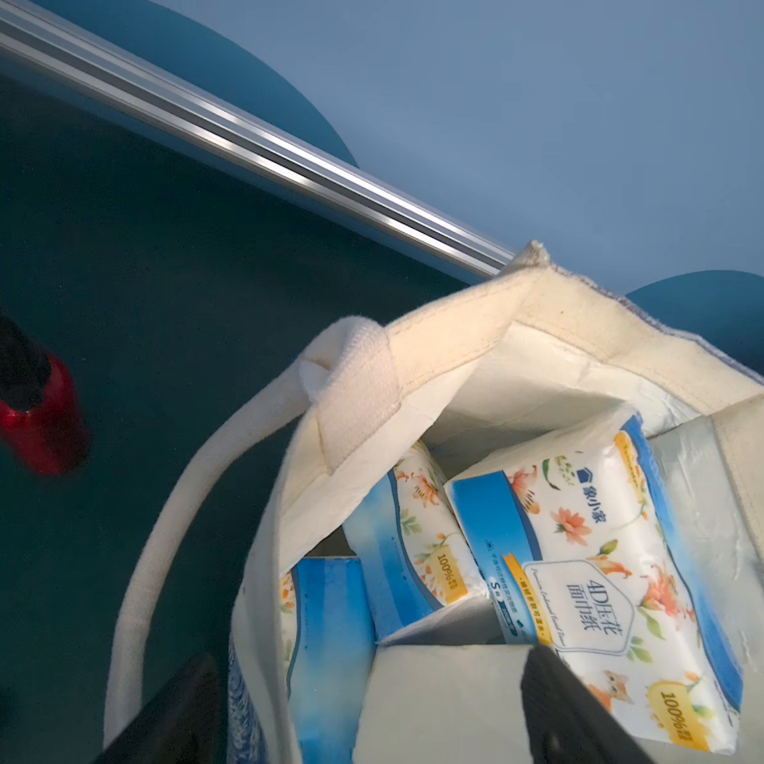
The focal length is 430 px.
Q: Sideways adjustment for the canvas bag at (549, 312) in inches? Round it.
A: right 3 inches
Q: From this vantage point, how far off is the canvas bag at (549, 312) in inches? Round it.
A: 7 inches
Q: Point the gripper at the canvas bag at (549, 312): going by the camera picture, up or down?
A: up
